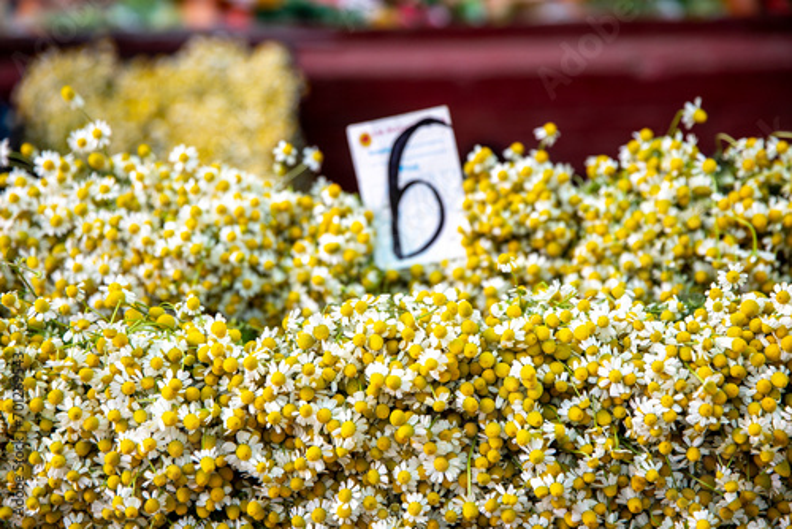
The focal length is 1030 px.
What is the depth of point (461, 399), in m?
0.519
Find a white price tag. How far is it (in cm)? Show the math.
Location: (411, 186)
Endpoints: (399, 116), (422, 263)
Apparent size = √((422 − 399)² + (263 − 116)²) = 149 px
Physical size ≈ 9.4 cm
Distance = focal length × physical size ÷ apparent size = 1030 × 9.4 ÷ 149 = 65.0 cm
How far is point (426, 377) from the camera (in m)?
0.520
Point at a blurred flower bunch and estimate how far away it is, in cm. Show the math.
Location: (171, 98)
Endpoints: (16, 92), (298, 102)
Apparent size = √((298 − 16)² + (102 − 92)²) = 282 px
Physical size ≈ 26.4 cm
Distance = focal length × physical size ÷ apparent size = 1030 × 26.4 ÷ 282 = 96.4 cm
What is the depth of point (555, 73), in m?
1.043
